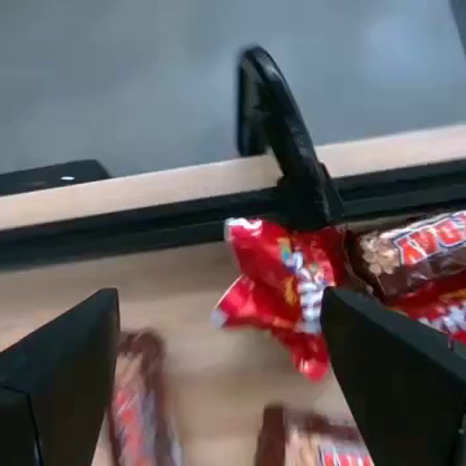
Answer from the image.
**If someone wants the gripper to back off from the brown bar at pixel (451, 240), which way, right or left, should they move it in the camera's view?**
Left.

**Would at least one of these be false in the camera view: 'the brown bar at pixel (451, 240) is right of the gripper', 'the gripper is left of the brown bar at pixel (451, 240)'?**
No.

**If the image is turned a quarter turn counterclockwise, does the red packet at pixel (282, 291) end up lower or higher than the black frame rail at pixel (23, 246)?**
Higher.

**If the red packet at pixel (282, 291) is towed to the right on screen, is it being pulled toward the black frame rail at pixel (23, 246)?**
No.

